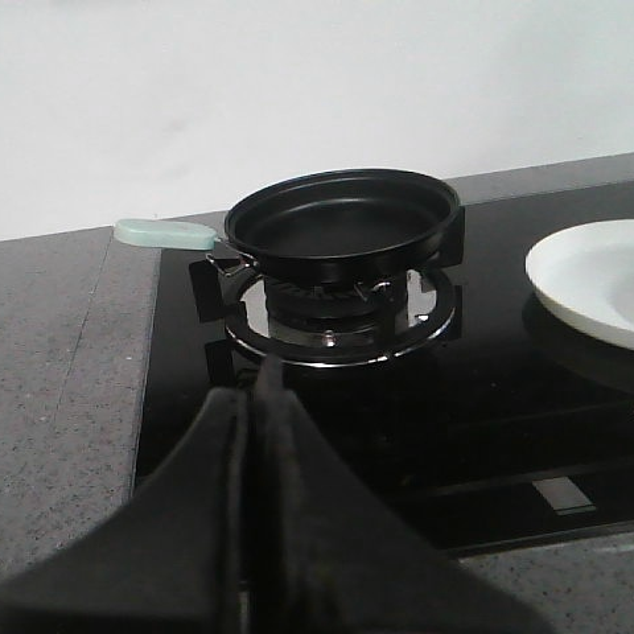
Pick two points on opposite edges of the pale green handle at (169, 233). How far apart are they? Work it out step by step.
True size ≈ 6.4 cm
Endpoints: (114, 230), (215, 237)
Size in the image = √((215 - 114)² + (237 - 230)²) = 101 px
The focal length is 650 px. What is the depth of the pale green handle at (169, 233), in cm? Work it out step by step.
Distance = focal length × true size / size in the image = 650 × 6.4 / 101 = 41.2 cm
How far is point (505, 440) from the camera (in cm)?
35.9
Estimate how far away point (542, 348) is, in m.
0.434
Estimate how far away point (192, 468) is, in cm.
8.3
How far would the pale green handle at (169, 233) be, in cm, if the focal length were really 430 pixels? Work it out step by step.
Distance = focal length × true size / size in the image = 430 × 6.4 / 101 = 27.2 cm
